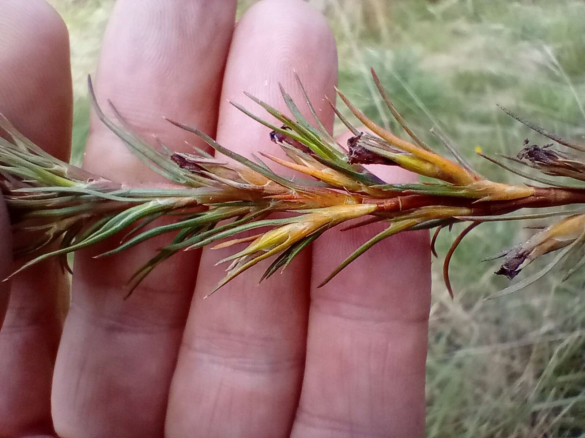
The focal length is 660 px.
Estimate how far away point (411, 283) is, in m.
0.116
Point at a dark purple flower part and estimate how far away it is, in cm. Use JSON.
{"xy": [364, 153], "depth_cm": 8.8}
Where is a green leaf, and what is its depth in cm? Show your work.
Location: (370, 245)
Edges: (317, 287), (413, 219)
Span in pixels = √((413 − 317)² + (287 − 219)²) = 118 px
True span ≈ 1.6 cm
Depth = focal length × true span ÷ span in pixels = 660 × 1.6 ÷ 118 = 8.9 cm
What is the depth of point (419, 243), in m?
0.114
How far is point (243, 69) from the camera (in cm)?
12.4
